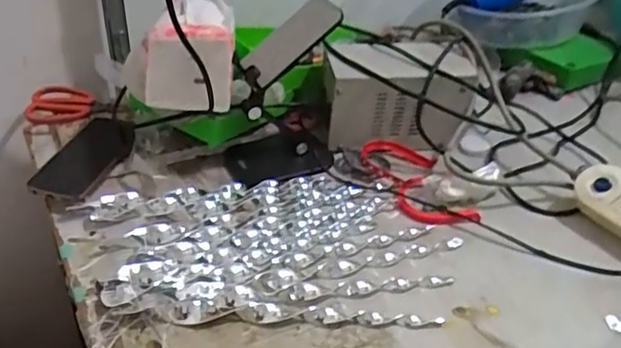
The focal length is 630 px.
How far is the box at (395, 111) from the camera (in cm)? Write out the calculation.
Endpoints: (326, 96), (474, 96)
True size: about 17.7 cm
Size in pixels = 474 - 326 = 148 px
Depth = focal length * true size / size in pixels = 630 * 17.7 / 148 = 75.3 cm
